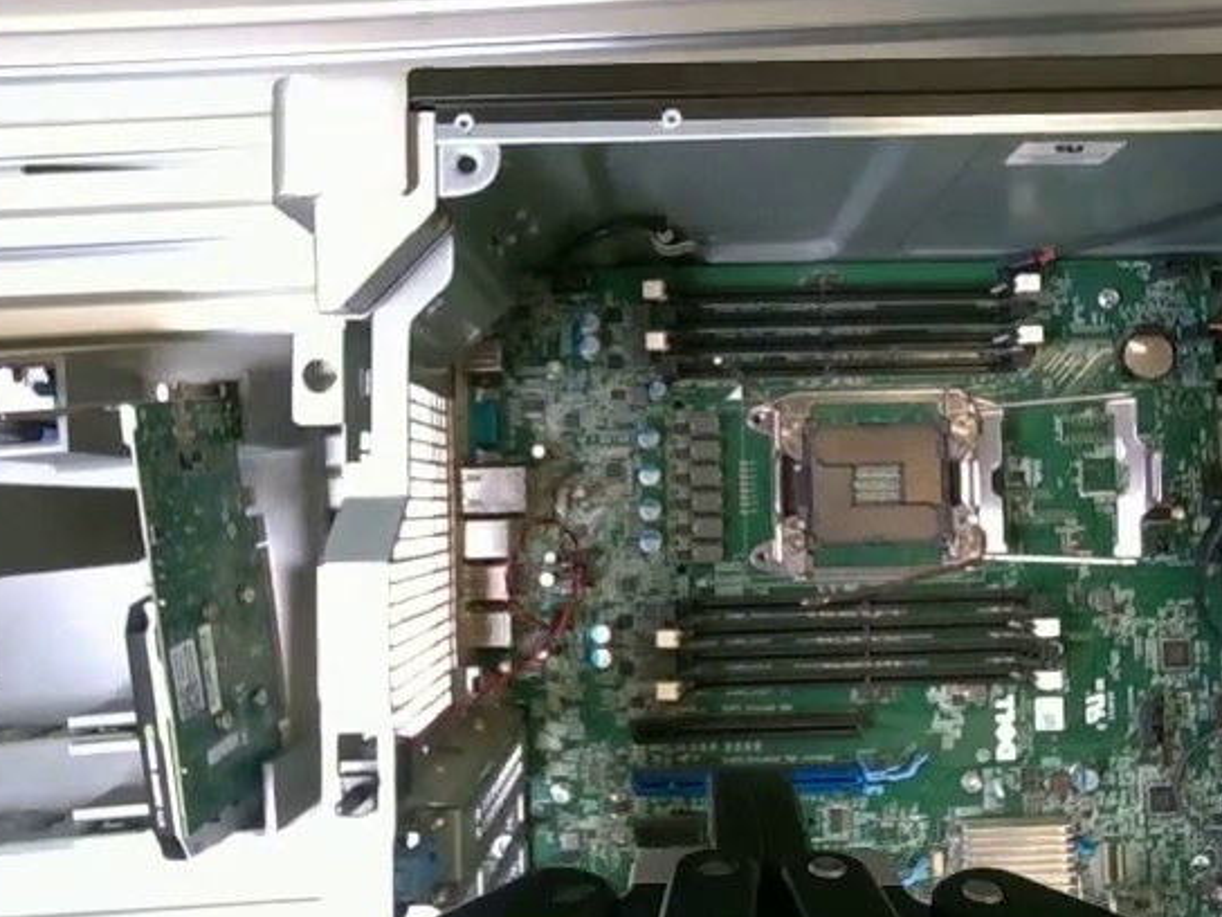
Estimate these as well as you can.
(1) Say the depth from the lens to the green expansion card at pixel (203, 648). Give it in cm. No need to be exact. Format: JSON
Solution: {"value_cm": 31}
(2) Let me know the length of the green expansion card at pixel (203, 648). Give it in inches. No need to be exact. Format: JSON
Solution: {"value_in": 6}
